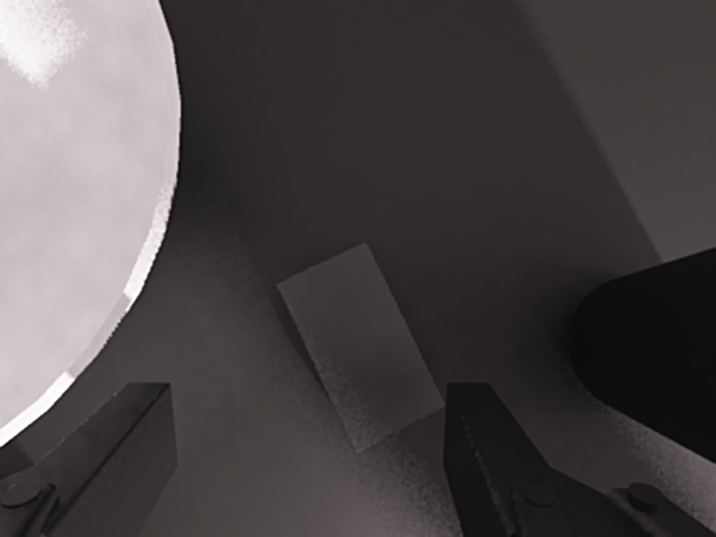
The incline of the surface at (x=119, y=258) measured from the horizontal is 46°.
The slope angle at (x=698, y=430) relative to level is 84°.
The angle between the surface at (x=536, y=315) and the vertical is 90°.
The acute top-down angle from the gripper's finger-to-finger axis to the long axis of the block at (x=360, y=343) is 64°.
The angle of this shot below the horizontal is 84°.
